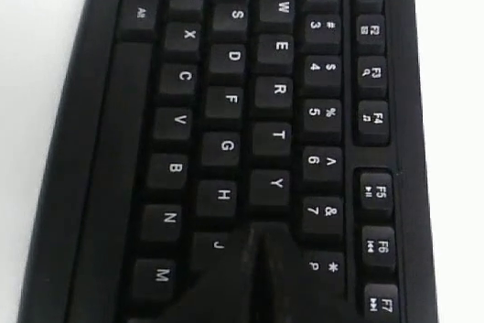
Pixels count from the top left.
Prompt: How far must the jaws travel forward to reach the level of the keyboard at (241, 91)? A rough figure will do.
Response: 7 centimeters

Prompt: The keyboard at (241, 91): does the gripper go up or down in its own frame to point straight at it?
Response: up

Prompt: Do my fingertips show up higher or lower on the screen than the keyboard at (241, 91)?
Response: lower

